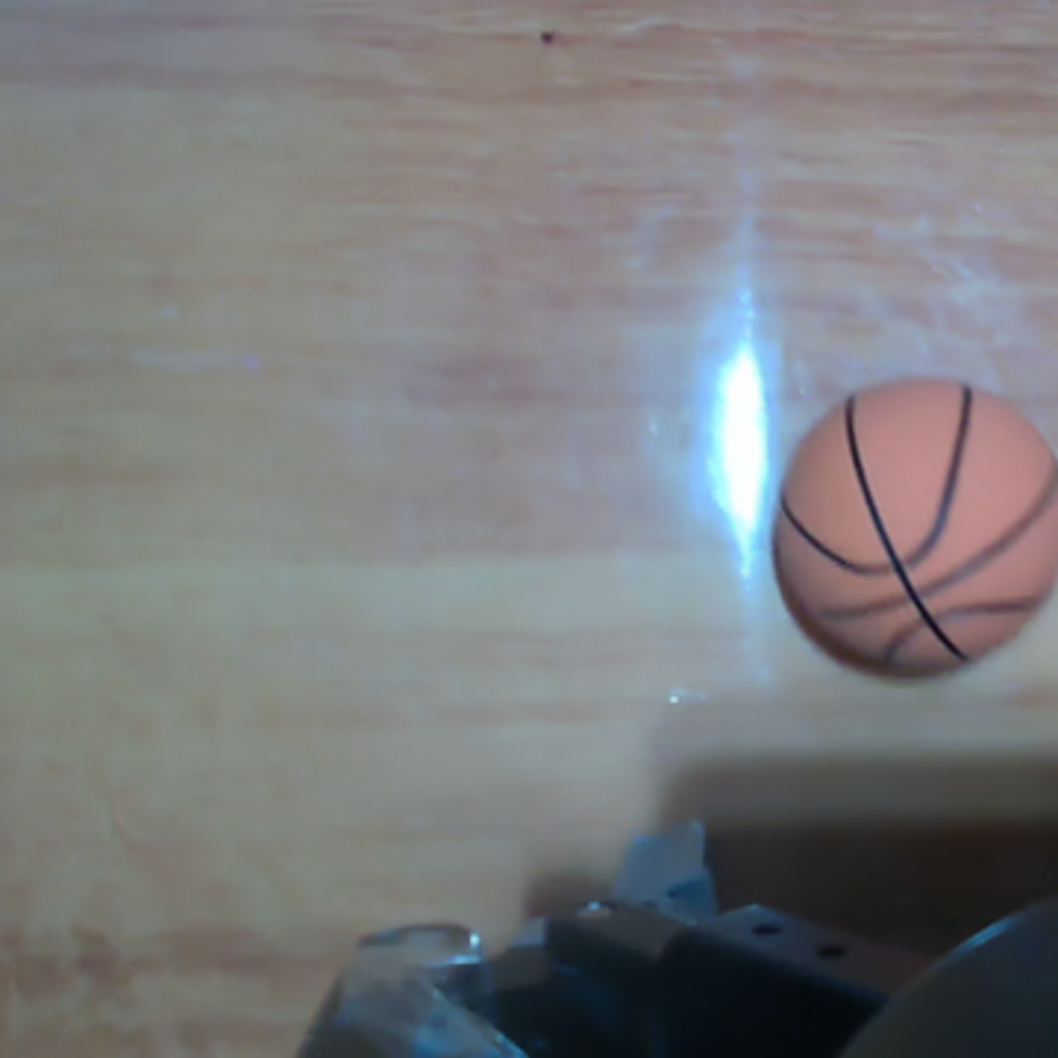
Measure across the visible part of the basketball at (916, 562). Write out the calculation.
Actual span ≈ 5.9 cm
Endpoints: (896, 672), (949, 383)
Span in the image = √((949 − 896)² + (672 − 383)²) = 294 px
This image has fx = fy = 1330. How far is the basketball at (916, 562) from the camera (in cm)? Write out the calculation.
Distance from the camera = focal length × actual span ÷ span in the image = 1330 × 5.9 ÷ 294 = 26.7 cm
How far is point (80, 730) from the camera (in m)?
0.308
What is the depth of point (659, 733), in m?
0.307
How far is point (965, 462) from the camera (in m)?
0.254
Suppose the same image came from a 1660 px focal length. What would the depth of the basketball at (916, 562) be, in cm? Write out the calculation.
Distance from the camera = focal length × actual span ÷ span in the image = 1660 × 5.9 ÷ 294 = 33.3 cm
